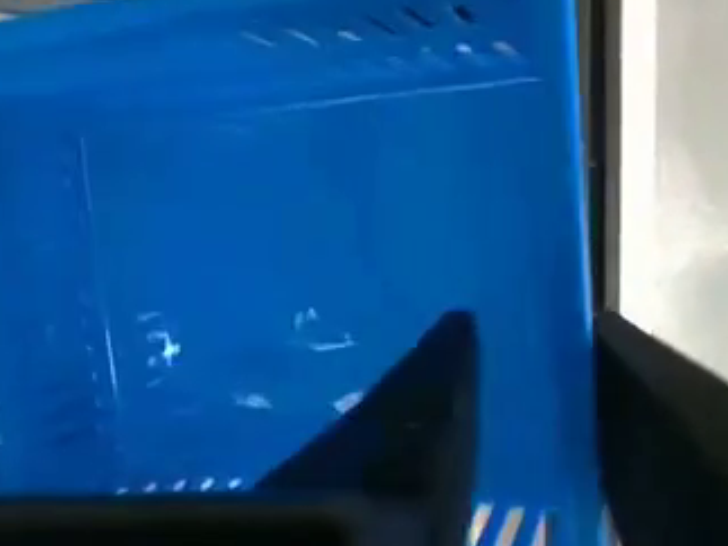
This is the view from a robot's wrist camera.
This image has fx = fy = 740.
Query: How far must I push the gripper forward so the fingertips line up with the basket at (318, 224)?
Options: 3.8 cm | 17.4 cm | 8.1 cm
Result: 3.8 cm
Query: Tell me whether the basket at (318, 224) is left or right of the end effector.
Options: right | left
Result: left
